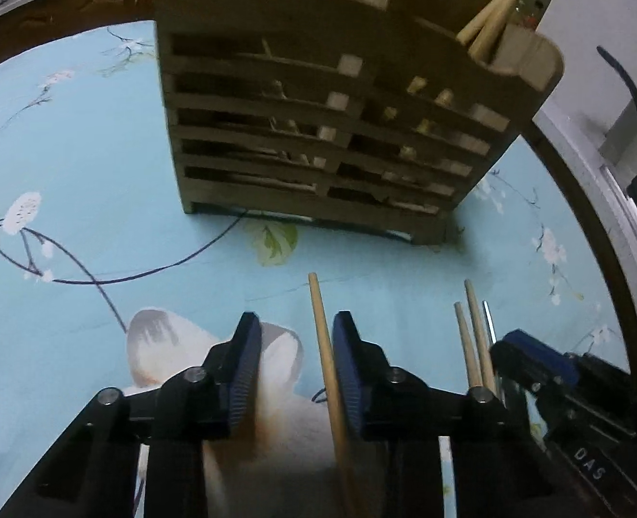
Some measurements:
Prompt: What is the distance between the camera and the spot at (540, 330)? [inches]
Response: 7in

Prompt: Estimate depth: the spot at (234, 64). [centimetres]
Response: 8cm

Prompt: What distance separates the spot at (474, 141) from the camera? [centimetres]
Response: 11cm

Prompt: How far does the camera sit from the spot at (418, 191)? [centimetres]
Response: 14cm

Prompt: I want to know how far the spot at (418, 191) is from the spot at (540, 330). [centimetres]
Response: 15cm

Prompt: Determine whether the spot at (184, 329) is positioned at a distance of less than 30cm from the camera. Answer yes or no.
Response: yes

